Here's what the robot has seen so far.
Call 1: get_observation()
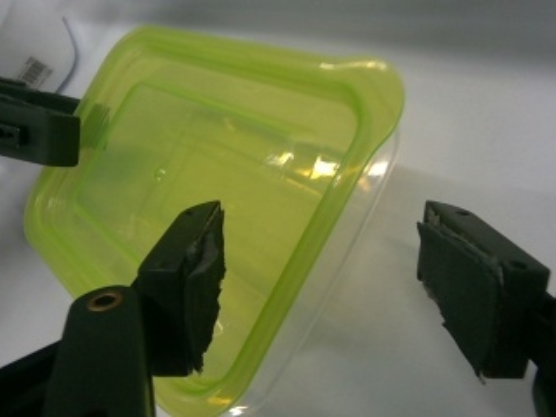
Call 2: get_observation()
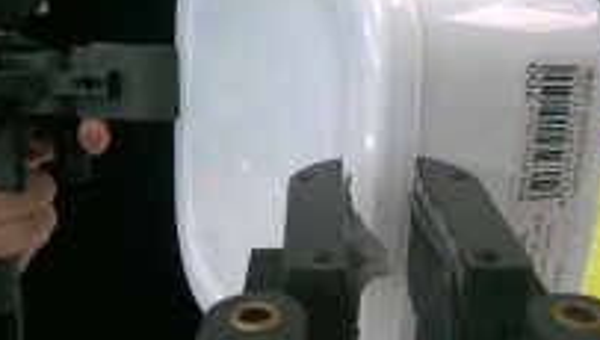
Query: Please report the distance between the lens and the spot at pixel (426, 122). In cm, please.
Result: The camera is 11.9 centimetres from the spot at pixel (426, 122).
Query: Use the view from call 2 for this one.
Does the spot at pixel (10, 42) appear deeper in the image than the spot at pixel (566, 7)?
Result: yes
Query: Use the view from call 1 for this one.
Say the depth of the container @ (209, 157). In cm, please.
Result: Roughly 19.0 centimetres.
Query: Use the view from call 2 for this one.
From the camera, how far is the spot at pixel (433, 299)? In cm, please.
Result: 8.6 centimetres.
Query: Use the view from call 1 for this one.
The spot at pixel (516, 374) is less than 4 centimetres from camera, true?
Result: no
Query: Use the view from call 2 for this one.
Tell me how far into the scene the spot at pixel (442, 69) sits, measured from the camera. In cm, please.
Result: Somewhere near 11.8 centimetres.
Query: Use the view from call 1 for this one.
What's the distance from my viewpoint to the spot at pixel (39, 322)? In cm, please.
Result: Roughly 23.2 centimetres from the viewpoint.
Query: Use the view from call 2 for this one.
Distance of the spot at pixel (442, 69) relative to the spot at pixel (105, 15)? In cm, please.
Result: I'd say 111.3 centimetres.
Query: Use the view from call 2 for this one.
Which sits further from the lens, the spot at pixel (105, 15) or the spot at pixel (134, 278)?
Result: The spot at pixel (134, 278).
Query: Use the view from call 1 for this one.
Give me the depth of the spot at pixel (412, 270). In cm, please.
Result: The spot at pixel (412, 270) sits about 13.0 centimetres away.
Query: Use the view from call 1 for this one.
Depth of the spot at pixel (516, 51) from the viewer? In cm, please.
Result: 13.3 centimetres.
